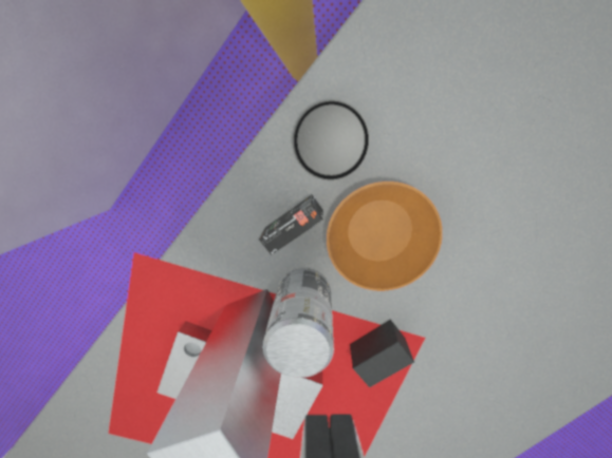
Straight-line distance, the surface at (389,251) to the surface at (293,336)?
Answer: 164 millimeters
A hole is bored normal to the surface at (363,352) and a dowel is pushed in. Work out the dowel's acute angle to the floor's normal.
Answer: 90°
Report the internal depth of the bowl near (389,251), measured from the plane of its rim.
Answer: 29 millimeters
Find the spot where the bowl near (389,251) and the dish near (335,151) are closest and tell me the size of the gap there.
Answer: 19 millimeters
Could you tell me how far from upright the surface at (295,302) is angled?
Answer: 0°
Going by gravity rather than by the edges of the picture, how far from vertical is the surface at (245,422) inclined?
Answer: 0°
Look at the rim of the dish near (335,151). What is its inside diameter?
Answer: 77 millimeters
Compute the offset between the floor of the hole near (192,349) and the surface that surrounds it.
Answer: 7 millimeters
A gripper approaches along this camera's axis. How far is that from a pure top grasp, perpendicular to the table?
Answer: 17°
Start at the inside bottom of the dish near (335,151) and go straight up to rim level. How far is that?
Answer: 13 millimeters
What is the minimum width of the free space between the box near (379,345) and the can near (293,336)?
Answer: 63 millimeters
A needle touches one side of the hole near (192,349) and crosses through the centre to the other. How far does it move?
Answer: 22 millimeters
